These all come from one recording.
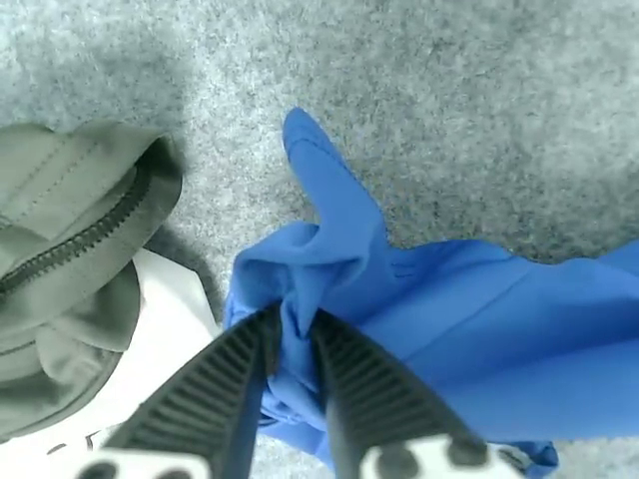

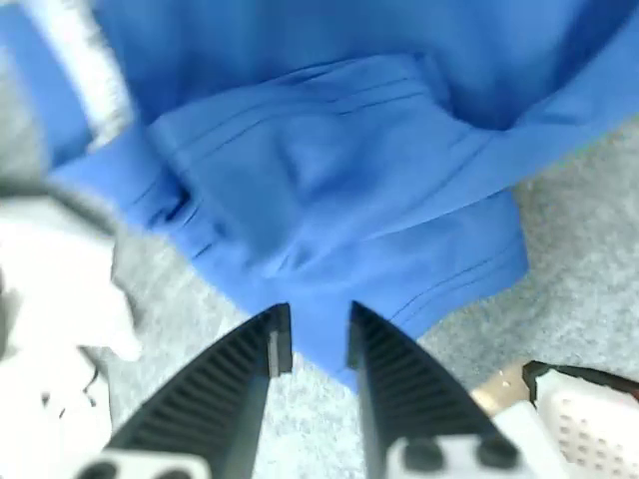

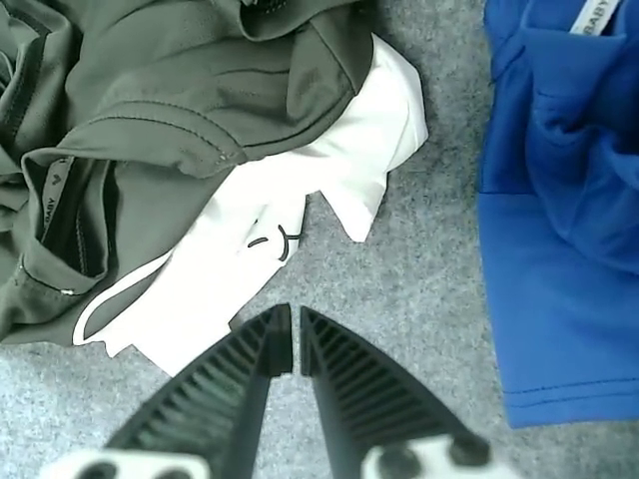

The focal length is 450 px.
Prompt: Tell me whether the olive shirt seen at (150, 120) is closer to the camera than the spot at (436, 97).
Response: yes

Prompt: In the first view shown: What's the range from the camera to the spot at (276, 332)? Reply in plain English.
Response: Maybe 12 centimetres.

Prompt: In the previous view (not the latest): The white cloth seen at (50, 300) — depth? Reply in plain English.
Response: The depth is 18 centimetres.

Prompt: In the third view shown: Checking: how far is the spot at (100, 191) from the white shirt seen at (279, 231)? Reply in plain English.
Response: 8 centimetres or so.

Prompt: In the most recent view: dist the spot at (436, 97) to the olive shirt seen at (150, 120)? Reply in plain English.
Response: Straight line: 12 centimetres.

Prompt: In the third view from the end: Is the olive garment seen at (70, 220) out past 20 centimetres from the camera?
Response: no

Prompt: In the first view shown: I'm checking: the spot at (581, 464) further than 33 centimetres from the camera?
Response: no

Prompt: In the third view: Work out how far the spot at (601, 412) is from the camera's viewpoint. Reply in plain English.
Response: I'd say 19 centimetres.

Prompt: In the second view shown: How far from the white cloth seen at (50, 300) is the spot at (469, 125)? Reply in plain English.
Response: The distance is about 18 centimetres.

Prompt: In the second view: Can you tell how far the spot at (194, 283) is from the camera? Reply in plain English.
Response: I'd say 21 centimetres.

